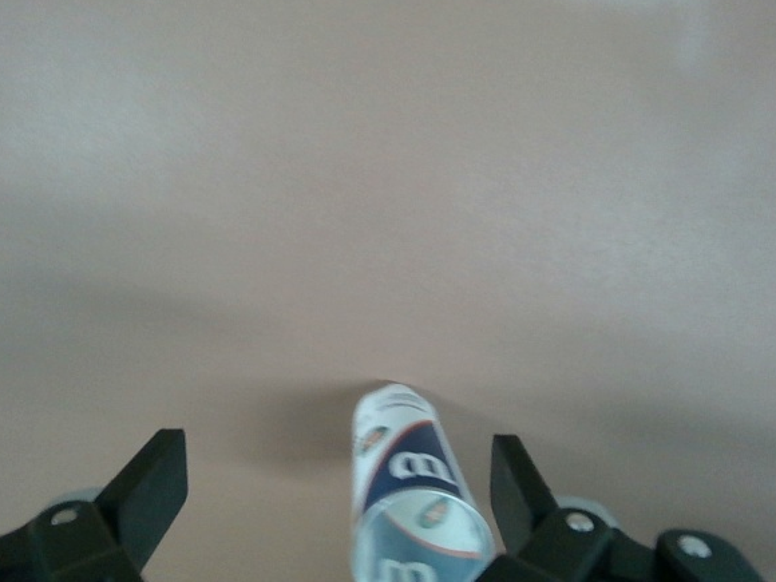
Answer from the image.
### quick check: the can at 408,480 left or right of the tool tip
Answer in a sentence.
To line up with the can at 408,480, the gripper must shift right.

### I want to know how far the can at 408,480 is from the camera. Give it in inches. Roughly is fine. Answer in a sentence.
The distance between the lens and the can at 408,480 is 11 inches.

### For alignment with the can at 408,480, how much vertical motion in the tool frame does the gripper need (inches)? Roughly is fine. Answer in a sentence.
In the wrist camera image, the vertical offset of the can at 408,480 from the gripper's pointing line is 3 inches down.

